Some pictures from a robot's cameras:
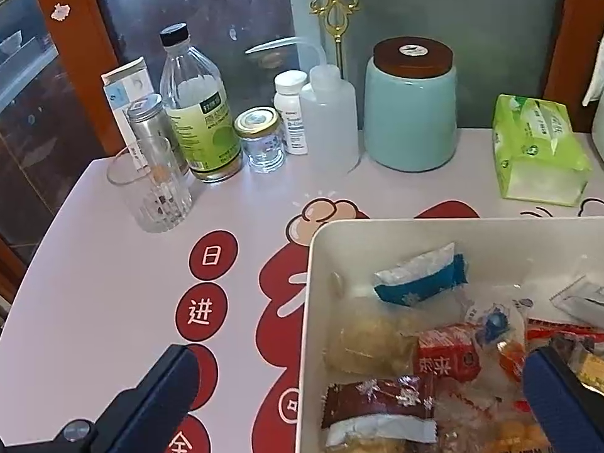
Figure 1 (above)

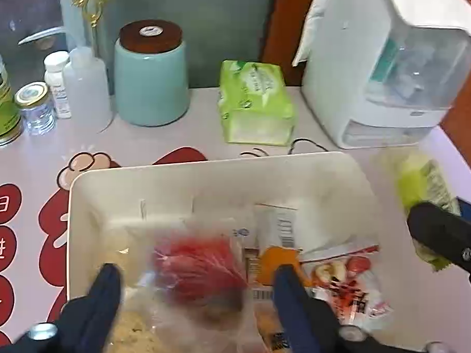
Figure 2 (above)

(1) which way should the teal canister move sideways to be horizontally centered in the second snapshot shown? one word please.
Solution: right
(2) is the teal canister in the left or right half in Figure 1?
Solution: right
